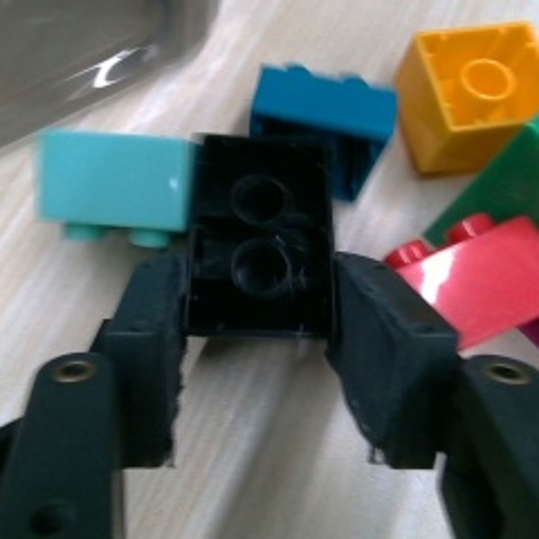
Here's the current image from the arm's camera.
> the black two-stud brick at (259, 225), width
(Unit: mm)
Best guess: 28 mm.
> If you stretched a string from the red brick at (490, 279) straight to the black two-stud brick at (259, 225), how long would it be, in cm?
I get 4.6 cm.
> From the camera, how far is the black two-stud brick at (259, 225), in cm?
Somewhere near 9.5 cm.
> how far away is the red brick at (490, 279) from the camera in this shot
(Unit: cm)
About 9.5 cm.
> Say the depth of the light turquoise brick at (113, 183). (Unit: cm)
10.3 cm, roughly.
